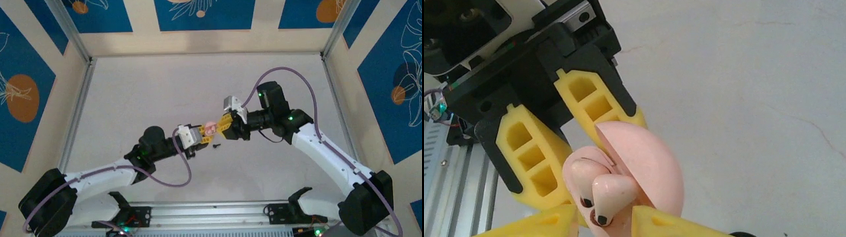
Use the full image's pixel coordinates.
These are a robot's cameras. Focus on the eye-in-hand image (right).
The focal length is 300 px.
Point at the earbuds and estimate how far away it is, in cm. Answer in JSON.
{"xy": [614, 196], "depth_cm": 9.8}
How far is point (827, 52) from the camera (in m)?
0.442
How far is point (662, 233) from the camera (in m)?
0.071
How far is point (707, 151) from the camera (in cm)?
36.9
